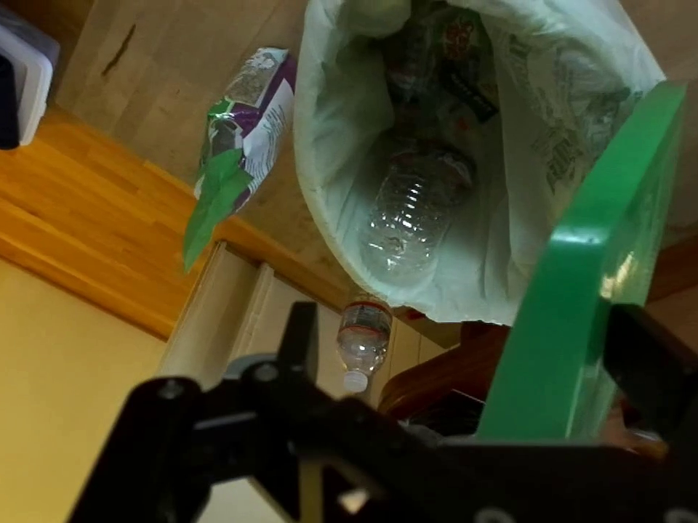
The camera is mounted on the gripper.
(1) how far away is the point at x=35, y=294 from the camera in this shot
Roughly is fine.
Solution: 266 cm.
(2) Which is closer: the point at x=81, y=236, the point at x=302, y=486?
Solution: The point at x=302, y=486.
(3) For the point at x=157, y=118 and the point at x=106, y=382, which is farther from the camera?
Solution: The point at x=106, y=382.
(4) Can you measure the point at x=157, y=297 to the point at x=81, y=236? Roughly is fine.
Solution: 47 cm.
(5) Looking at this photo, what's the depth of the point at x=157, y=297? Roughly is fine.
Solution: 270 cm.
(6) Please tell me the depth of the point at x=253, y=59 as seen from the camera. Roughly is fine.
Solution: 52 cm.
